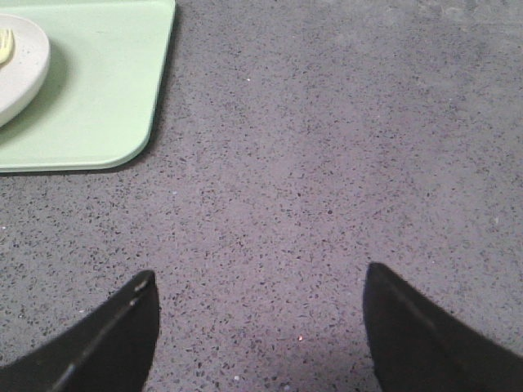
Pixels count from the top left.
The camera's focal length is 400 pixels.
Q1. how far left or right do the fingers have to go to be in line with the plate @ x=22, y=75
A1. The lateral shift required before the jaws line up with the plate @ x=22, y=75 is 23 cm to the left.

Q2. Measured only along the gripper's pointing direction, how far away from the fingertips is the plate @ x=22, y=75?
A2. Depth-wise, along the approach, the plate @ x=22, y=75 lies in front of the fingers by 30 cm.

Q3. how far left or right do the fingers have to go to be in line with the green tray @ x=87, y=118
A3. With respect to the gripper tips, the lateral displacement of the green tray is 16 cm to the left.

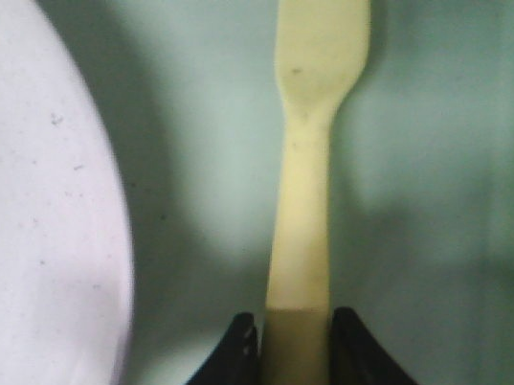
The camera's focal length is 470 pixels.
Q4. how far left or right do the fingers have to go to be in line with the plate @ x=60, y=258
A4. The lateral shift required before the jaws line up with the plate @ x=60, y=258 is 7 cm to the left.

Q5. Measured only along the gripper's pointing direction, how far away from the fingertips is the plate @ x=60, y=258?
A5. Depth-wise, along the approach, the plate @ x=60, y=258 lies in front of the fingers by 2 cm.

